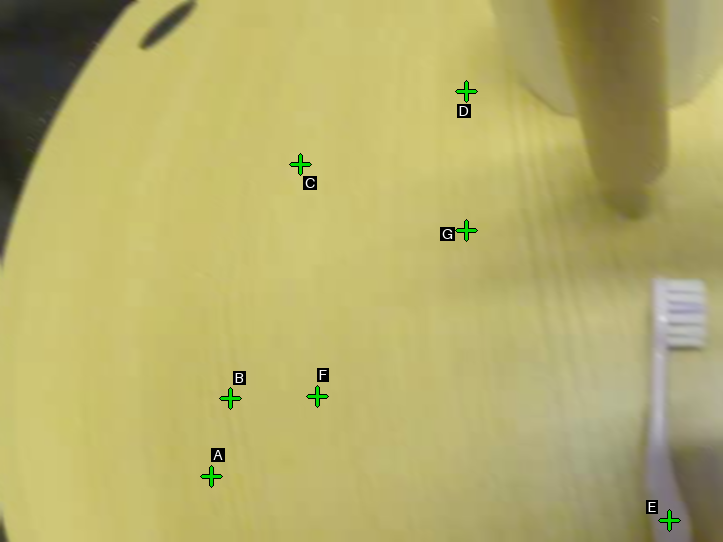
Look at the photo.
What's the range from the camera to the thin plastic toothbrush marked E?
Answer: 11.4 centimeters.
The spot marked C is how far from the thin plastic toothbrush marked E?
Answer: Roughly 20.7 centimeters.
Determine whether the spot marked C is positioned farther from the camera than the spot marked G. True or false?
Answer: True
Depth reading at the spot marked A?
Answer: 20.9 centimeters.
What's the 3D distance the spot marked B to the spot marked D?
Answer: approx 16.2 centimeters
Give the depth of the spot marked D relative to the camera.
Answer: Around 21.6 centimeters.
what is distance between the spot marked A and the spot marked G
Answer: My estimate is 14.6 centimeters.
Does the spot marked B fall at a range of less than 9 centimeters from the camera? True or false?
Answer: False
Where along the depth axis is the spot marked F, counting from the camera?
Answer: Depth: 19.3 centimeters.
